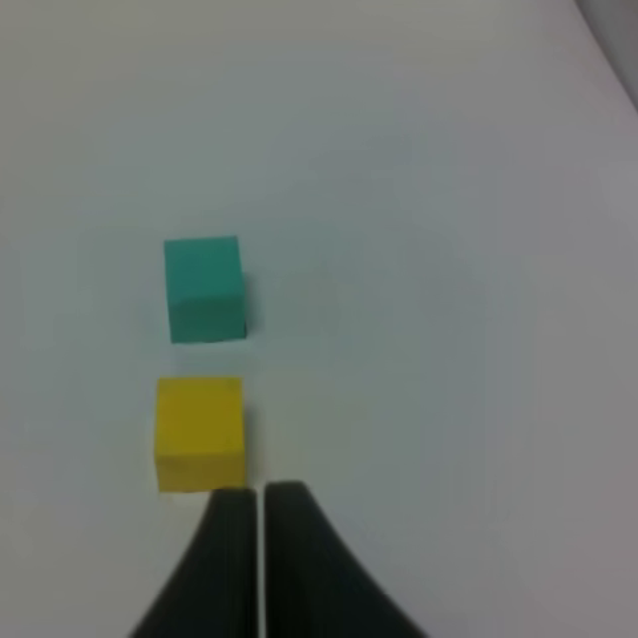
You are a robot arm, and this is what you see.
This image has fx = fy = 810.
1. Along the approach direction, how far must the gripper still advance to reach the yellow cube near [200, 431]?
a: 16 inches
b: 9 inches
b: 9 inches
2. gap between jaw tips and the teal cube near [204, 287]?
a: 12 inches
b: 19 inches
a: 12 inches
